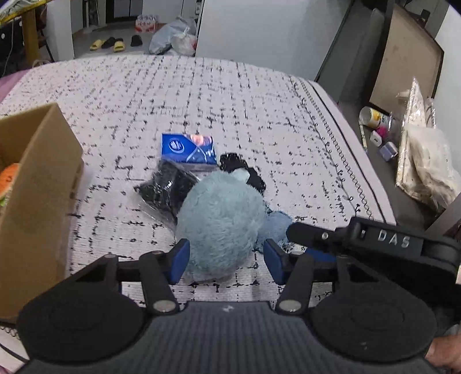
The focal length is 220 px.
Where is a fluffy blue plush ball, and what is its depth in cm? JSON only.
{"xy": [221, 215], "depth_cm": 16.2}
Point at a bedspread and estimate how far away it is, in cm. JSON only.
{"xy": [119, 103], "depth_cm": 32.5}
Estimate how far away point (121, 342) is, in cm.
4.0
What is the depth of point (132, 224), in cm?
20.8
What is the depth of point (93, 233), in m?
0.19
